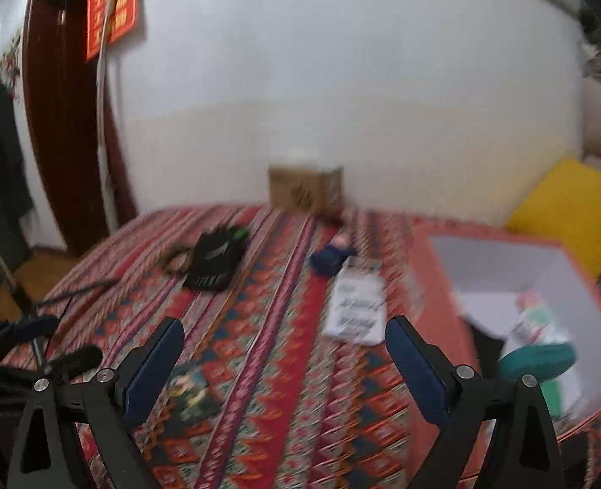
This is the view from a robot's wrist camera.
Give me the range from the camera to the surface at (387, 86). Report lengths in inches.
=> Close to 22 inches.
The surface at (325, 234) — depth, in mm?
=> About 575 millimetres.
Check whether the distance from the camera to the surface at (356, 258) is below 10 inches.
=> nope
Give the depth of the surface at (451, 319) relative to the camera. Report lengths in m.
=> About 0.20 metres.
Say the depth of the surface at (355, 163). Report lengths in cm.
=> Around 67 centimetres.
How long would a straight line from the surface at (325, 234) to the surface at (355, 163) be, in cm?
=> They're about 24 centimetres apart.
